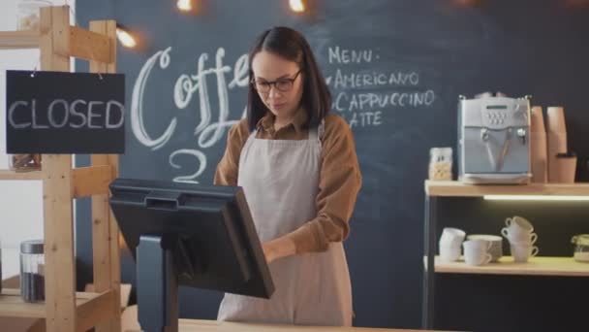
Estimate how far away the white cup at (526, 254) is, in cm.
317.8
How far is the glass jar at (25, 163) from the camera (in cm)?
198.1
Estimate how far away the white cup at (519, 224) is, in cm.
322.6
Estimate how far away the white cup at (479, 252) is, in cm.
310.4
